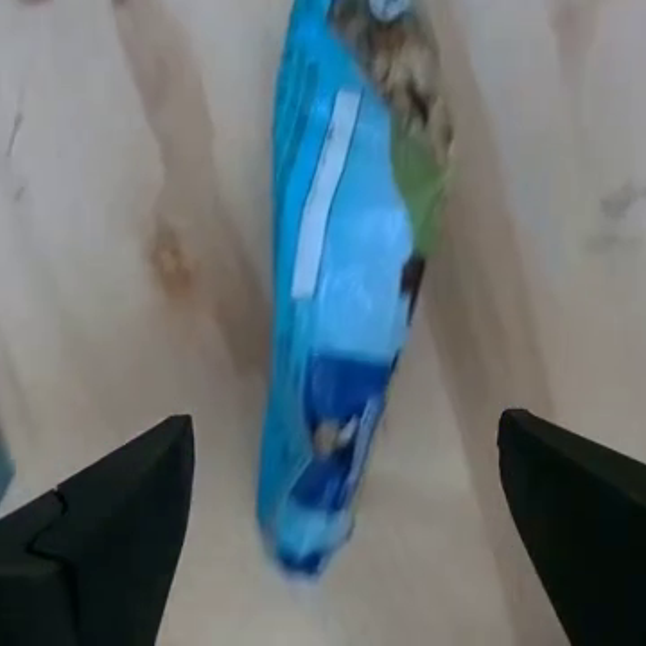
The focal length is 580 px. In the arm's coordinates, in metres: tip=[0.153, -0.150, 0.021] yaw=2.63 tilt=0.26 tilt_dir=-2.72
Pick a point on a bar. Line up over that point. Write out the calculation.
Bar: at (349, 307)
Going straight down, the gripper lands at: (341, 430)
Offset right in the picture ≈ 0.002 m
Offset up in the picture ≈ 0.023 m
Picture right, in the arm's axes = (cos(yaw), sin(yaw)) = (cos(2.63), sin(2.63)) = (-0.872, 0.490)
Picture up, in the arm's axes = (-sin(yaw), cos(yaw)) = (-0.490, -0.872)
Move = offset right × picture right + offset up × picture up = 0.002 × (-0.872, 0.490) + 0.023 × (-0.490, -0.872) = (-0.013, -0.019) m
Target = tip + move = (0.153, -0.150) + (-0.013, -0.019) = (0.140, -0.169) m
Length of the move = √((-0.013)² + (-0.019)²) = 0.023 m
Lined up already (within 0.02 m)? 0.023 ≥ 0.02, so no
